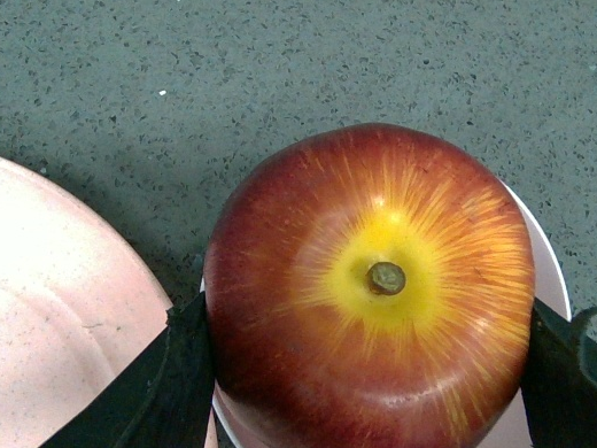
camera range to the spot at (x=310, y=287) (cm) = 8
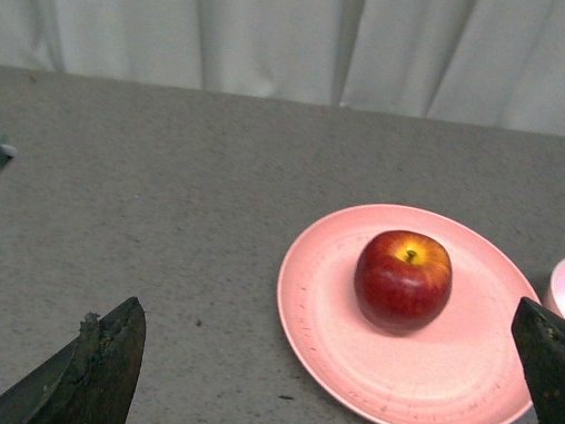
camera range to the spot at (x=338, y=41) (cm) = 59
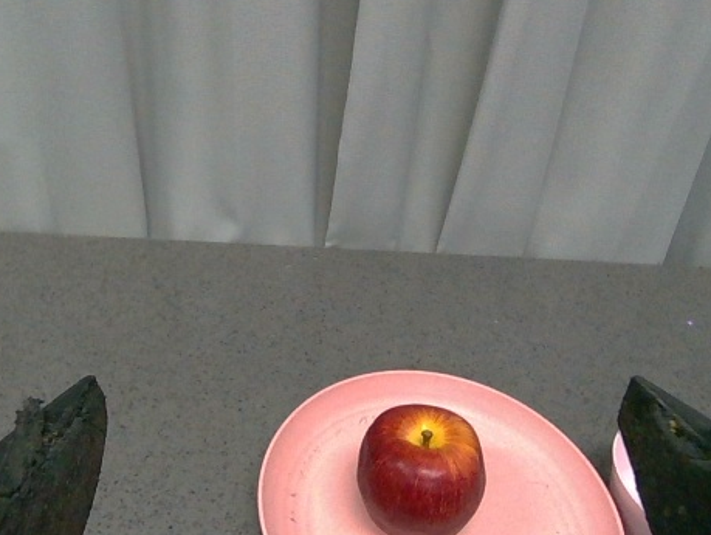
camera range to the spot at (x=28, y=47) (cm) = 57
